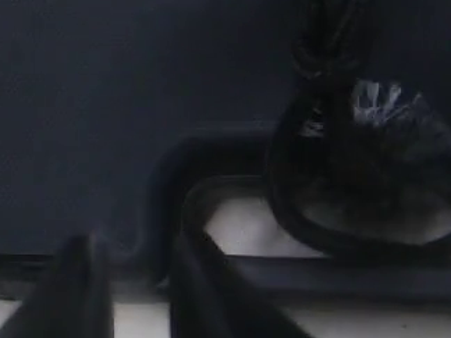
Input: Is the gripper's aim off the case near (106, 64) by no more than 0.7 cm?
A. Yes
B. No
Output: B. No
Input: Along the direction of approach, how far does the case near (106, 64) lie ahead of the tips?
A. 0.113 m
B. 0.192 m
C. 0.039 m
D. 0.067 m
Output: A. 0.113 m
